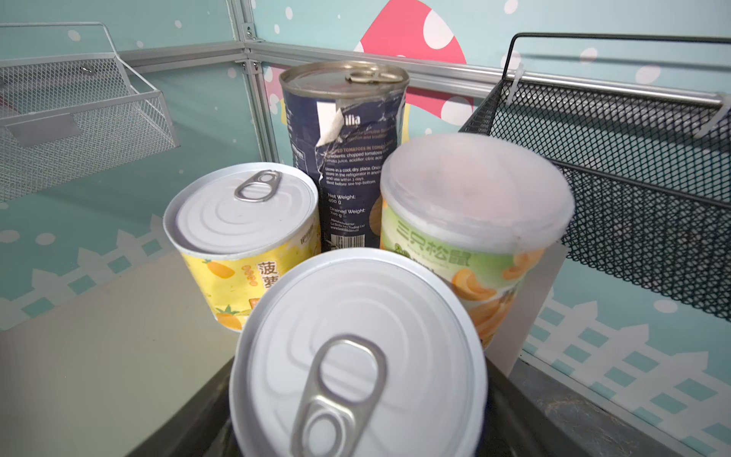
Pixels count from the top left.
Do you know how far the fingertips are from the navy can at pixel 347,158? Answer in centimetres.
Approximately 9.3 centimeters.

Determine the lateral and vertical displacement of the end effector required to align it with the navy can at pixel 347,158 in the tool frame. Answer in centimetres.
0.4 centimeters left, 5.2 centimeters up.

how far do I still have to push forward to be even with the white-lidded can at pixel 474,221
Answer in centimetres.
Approximately 1.4 centimeters.

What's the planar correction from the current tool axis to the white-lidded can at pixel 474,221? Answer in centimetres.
4.0 centimeters right, 4.8 centimeters up.

